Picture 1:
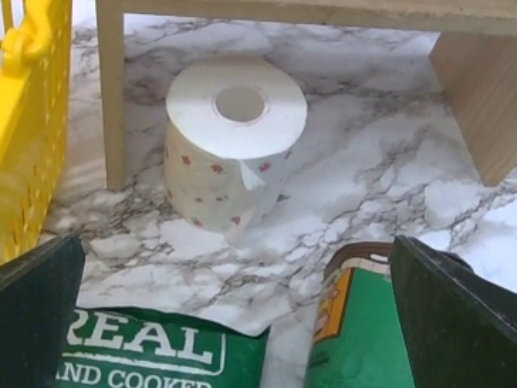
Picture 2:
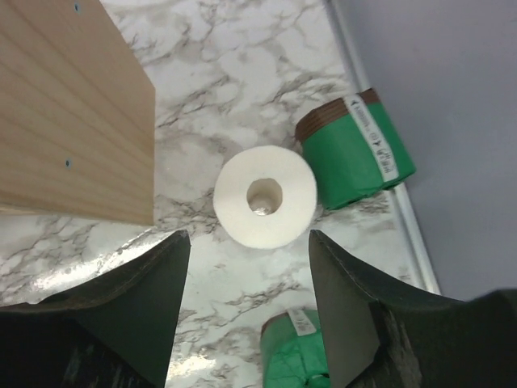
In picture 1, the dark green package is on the right.
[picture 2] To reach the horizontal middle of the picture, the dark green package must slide left.
